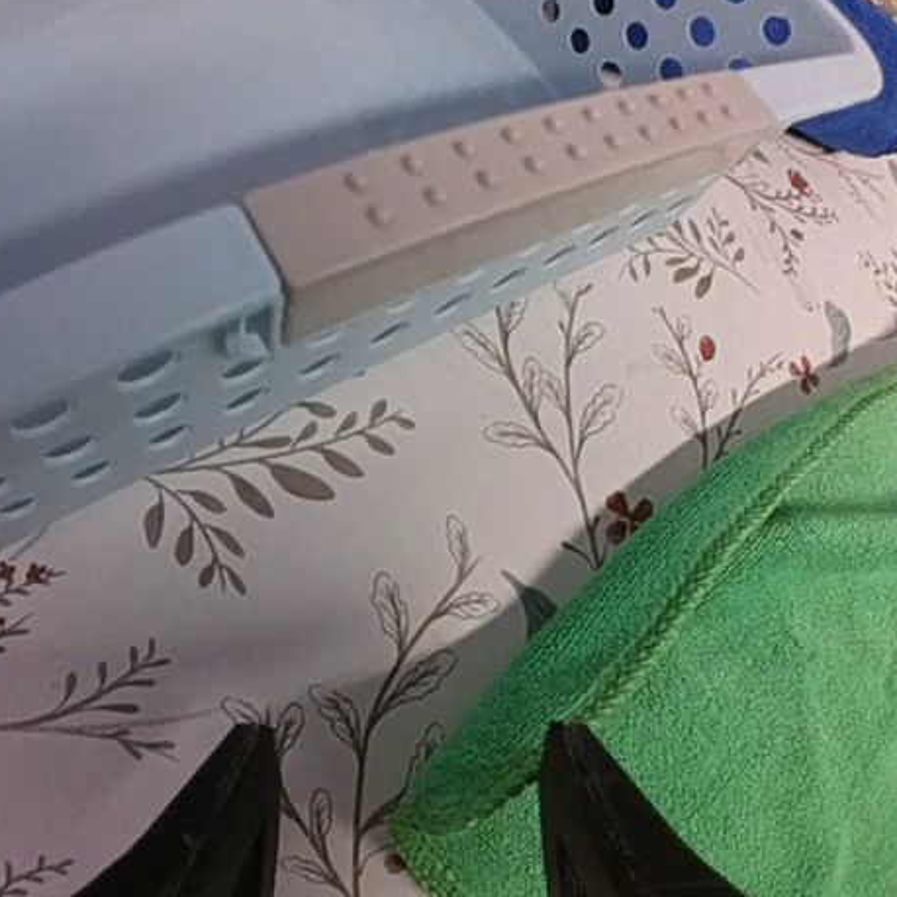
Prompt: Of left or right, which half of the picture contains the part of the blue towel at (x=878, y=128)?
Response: Right.

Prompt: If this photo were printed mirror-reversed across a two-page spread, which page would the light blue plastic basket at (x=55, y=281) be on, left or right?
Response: Right.

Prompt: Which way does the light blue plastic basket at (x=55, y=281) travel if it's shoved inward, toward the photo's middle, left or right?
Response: Right.

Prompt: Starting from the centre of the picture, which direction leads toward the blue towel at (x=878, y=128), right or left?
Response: Right.

